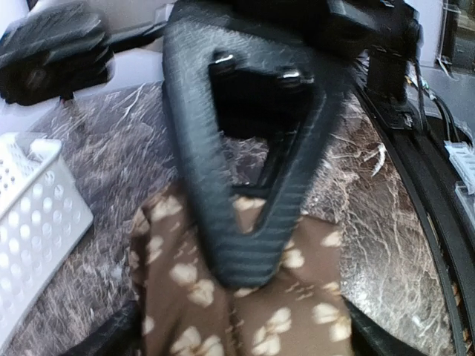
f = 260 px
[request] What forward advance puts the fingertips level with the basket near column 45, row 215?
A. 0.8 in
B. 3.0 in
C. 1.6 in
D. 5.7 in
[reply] B.
